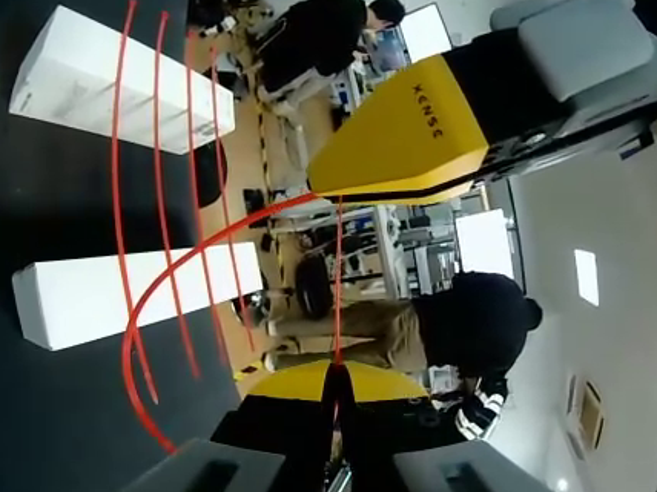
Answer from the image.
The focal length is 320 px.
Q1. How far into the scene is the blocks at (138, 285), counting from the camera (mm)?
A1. The blocks at (138, 285) appears at a camera distance of 236 mm.

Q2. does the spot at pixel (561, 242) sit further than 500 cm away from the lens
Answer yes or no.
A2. no

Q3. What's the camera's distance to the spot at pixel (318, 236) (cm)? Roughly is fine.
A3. The spot at pixel (318, 236) is at a depth of 259 cm.

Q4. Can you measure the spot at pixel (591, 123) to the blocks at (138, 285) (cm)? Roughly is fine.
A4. The blocks at (138, 285) lies at a distance from the spot at pixel (591, 123) of about 29 cm.

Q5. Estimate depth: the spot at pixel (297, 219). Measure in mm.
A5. The depth of the spot at pixel (297, 219) is 2250 mm.

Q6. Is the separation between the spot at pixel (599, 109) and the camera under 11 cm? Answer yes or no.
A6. yes

